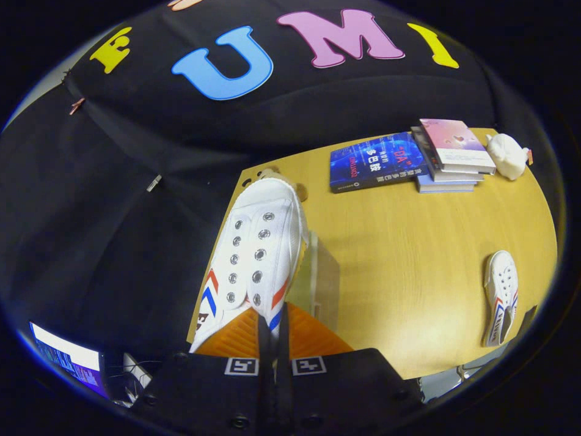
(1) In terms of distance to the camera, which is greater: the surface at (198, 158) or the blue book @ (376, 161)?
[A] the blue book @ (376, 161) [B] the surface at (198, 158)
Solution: [B] the surface at (198, 158)
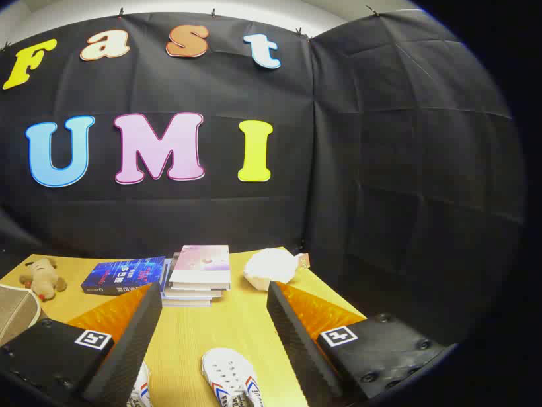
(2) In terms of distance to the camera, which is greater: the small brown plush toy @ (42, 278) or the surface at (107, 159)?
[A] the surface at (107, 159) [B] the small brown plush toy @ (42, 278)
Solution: [A] the surface at (107, 159)
